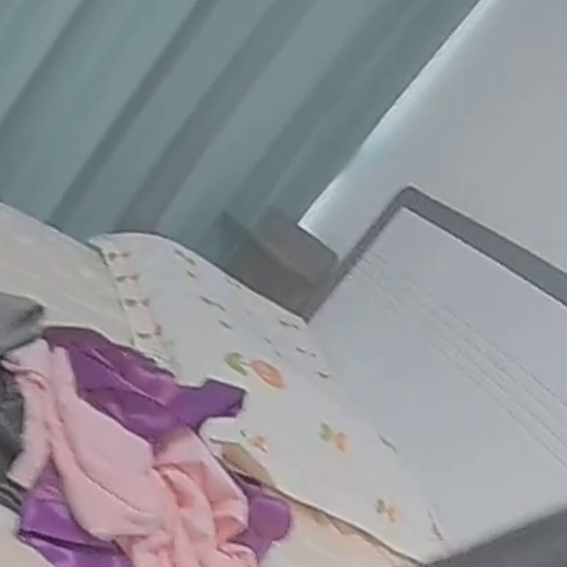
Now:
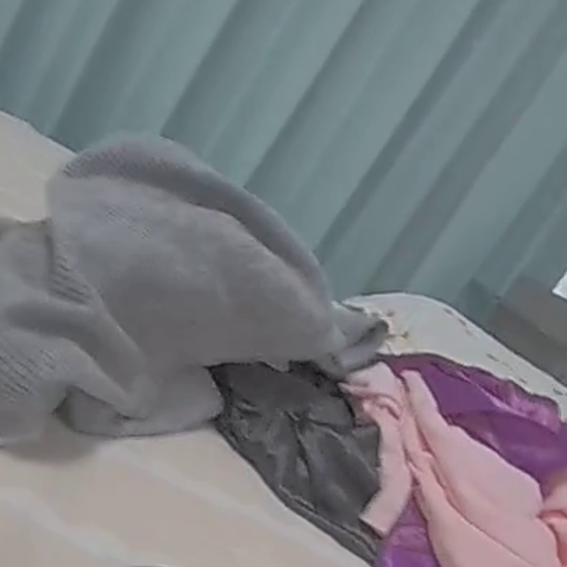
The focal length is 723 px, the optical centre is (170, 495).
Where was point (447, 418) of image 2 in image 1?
[79, 392]
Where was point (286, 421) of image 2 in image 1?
out of view
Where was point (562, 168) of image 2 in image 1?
[310, 109]
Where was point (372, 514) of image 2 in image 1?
[16, 472]
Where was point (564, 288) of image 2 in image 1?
[308, 221]
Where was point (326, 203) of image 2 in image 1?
[79, 143]
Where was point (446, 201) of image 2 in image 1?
[197, 140]
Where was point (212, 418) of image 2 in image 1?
out of view
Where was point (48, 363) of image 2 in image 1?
out of view
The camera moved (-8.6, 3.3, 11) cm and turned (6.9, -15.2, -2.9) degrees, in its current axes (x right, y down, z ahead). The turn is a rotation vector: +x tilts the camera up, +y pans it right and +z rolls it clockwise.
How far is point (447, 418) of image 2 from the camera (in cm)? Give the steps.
Match in image 1: (79, 392)
Lens distortion: too large to triangulate
Depth by eye ≈ 40.6 cm
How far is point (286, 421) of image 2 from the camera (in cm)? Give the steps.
Match in image 1: out of view, so can't triangulate
Depth by eye ≈ 41.3 cm
